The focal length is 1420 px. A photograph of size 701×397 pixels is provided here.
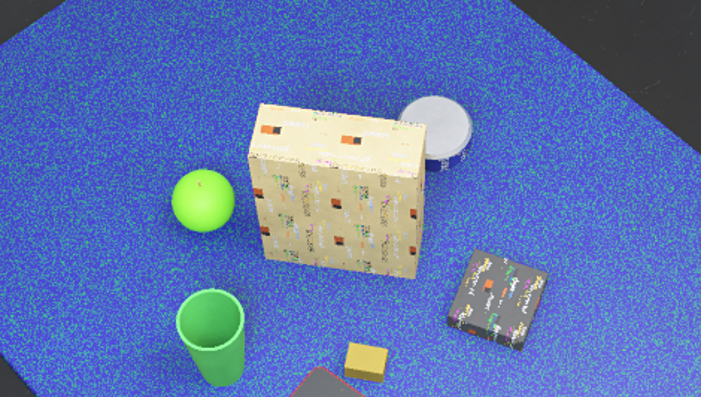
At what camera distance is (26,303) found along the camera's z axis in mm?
1525

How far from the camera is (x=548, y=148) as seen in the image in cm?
160.2

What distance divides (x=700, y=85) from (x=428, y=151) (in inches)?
42.20

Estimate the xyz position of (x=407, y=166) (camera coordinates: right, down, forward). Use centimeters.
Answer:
(5.5, -3.0, 134.5)

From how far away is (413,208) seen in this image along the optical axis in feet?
4.559

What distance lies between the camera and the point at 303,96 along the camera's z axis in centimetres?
164.6

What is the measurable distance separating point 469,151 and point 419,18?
19.5cm

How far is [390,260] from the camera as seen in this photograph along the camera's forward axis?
149.6cm

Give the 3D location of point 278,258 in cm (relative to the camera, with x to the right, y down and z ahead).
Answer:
(-7.8, 6.5, 153.7)

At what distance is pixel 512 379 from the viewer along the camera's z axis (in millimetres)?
1465

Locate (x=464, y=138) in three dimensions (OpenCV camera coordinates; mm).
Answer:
(127, -67, 1571)

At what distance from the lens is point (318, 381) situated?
146.2 cm

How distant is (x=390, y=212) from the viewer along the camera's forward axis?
1.406 meters

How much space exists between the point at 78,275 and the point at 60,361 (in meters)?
0.101

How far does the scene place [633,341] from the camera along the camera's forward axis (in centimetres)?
148.3
